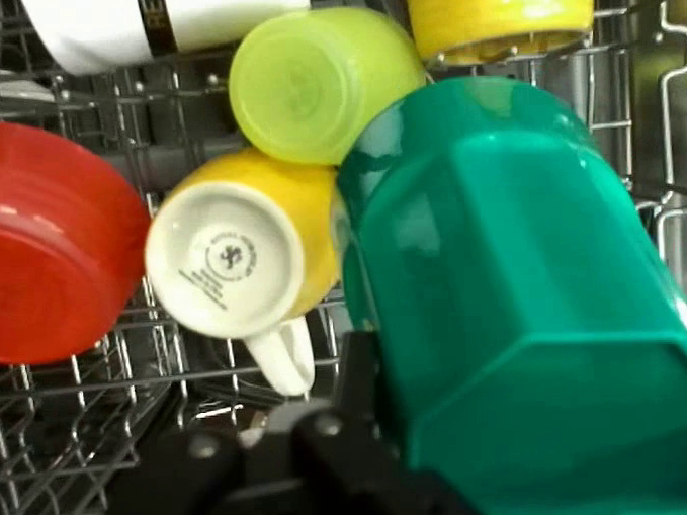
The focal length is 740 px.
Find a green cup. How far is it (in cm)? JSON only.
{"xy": [573, 409], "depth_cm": 12.9}
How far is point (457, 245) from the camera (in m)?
0.15
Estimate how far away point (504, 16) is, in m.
0.31
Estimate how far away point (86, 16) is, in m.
0.32
